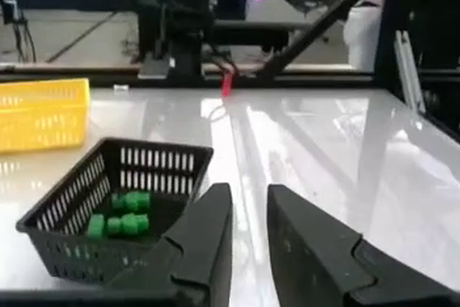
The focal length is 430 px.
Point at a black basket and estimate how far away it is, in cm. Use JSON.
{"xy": [157, 168], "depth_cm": 41.7}
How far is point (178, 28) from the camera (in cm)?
71.4
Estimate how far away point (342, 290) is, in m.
0.061
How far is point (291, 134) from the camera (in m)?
0.575
